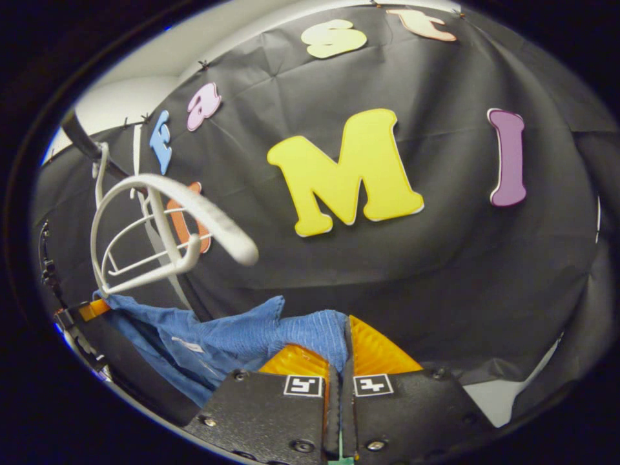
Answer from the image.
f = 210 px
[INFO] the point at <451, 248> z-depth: 17.5 inches
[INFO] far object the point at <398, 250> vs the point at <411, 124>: the point at <398, 250>
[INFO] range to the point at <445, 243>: 17.4 inches
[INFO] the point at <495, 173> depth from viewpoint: 13.0 inches
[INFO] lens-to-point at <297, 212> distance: 22.8 inches
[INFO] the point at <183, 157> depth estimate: 27.7 inches
